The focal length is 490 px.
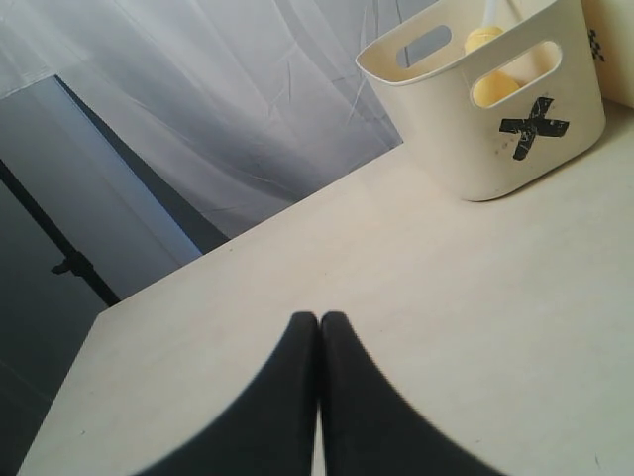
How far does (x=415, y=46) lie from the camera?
2.251 feet

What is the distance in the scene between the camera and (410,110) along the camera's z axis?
44.7 cm

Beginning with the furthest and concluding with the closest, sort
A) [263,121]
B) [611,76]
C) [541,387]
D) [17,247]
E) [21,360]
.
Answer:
[21,360], [17,247], [263,121], [611,76], [541,387]

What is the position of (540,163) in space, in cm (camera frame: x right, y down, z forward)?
(20.5, -4.8, 44.8)

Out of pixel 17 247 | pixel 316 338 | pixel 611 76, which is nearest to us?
pixel 316 338

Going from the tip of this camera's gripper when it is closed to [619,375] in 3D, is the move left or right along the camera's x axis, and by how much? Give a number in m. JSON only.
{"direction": "right", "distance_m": 0.172}

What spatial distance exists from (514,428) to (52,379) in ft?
3.891

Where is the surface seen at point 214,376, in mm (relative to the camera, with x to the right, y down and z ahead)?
(-99, 157, 479)

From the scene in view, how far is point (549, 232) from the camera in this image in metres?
0.399

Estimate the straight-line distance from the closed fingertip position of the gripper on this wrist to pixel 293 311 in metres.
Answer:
0.383

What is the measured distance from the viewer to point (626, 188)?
395 millimetres

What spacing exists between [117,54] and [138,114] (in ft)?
0.369

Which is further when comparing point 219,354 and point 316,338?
point 219,354

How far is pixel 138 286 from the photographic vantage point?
118.4cm

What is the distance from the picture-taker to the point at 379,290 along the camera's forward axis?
452 mm

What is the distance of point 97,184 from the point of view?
1039 millimetres

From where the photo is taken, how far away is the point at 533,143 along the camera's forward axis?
1.434 feet

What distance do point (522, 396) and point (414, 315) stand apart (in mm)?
115

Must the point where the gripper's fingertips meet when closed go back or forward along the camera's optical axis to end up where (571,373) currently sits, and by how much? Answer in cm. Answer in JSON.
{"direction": "forward", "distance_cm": 17.7}

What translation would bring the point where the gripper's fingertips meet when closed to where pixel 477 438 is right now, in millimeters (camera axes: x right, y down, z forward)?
(95, 101, 174)

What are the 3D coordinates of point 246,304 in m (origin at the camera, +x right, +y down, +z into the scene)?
(-0.079, 0.102, 0.557)

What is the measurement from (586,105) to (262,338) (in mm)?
369

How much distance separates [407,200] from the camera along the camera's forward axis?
1.831 feet

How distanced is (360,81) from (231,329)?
0.463 metres

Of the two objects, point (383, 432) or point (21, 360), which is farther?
point (21, 360)

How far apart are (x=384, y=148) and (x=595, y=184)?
471 millimetres

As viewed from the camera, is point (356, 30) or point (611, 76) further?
point (356, 30)
